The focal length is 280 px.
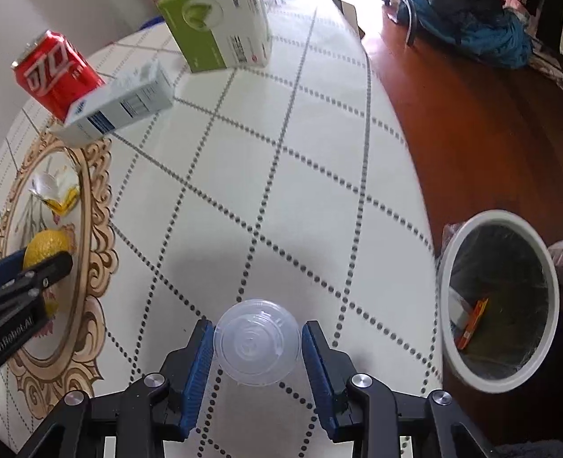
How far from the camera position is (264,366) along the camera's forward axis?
0.111 metres

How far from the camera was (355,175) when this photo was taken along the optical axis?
154 millimetres

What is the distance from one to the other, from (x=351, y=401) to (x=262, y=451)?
0.259ft

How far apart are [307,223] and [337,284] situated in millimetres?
36

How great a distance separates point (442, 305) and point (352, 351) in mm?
211

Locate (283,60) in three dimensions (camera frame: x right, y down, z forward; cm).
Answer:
(0.4, -13.9, 19.6)

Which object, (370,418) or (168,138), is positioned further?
(168,138)

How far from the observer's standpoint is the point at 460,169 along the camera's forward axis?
0.605m

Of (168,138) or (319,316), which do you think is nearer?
(319,316)

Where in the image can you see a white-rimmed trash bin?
[498, 298]

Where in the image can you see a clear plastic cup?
(257, 341)

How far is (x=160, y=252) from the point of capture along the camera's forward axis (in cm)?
15.2

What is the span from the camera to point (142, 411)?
5.5cm

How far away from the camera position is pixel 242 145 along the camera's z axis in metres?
0.169

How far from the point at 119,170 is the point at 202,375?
6.53 inches

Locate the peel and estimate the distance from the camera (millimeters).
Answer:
(43,244), 144 millimeters

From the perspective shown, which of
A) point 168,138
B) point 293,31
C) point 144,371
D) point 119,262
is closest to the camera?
point 144,371

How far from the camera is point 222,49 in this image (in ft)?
0.609

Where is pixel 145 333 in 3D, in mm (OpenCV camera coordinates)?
(-78, 60, 137)

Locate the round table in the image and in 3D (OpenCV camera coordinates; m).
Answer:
(304, 177), at (0.013, -0.029, 0.157)

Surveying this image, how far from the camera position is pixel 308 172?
0.517ft
